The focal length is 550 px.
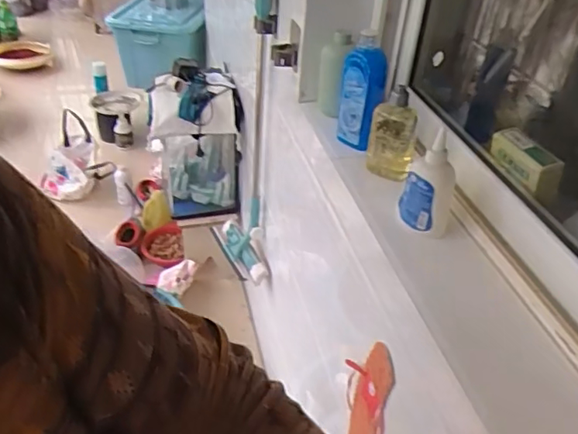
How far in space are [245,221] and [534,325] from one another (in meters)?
1.34

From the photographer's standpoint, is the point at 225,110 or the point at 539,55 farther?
the point at 225,110

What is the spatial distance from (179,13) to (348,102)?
156.7cm

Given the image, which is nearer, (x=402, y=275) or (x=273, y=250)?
(x=402, y=275)

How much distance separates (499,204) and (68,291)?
59.8 centimetres

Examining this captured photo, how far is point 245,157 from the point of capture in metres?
1.78

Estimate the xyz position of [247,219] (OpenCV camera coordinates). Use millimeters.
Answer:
(-140, 9, 1860)

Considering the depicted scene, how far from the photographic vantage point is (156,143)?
2.04 metres

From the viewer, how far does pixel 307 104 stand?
3.392 feet

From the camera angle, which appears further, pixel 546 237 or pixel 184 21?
pixel 184 21

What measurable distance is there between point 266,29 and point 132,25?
1.24 metres

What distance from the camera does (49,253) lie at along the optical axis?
10.05 inches

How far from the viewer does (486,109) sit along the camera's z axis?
3.477 ft

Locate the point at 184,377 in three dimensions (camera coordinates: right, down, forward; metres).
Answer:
(-0.061, 0.093, 0.321)

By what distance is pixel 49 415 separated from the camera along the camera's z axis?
0.25 metres

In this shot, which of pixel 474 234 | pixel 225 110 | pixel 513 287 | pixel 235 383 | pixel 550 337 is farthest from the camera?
pixel 225 110

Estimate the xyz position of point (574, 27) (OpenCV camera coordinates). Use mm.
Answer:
(476, -316, 919)

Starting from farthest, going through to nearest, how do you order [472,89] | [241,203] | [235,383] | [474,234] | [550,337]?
[241,203], [472,89], [474,234], [550,337], [235,383]

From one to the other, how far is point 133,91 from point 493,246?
6.939 feet

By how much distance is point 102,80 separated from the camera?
7.907ft

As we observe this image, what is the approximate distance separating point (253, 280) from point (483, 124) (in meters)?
0.67

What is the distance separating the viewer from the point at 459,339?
0.62 metres

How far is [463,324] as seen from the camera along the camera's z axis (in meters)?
0.63
